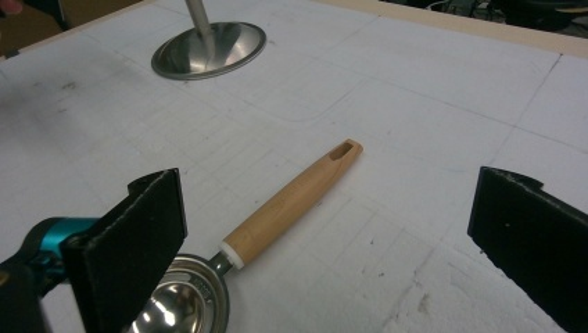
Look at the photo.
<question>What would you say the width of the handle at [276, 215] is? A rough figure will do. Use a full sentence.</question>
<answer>The width across the handle at [276, 215] works out to 2 cm.</answer>
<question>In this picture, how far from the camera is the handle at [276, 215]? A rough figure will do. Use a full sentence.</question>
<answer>From the lens, the handle at [276, 215] is about 18 cm away.</answer>
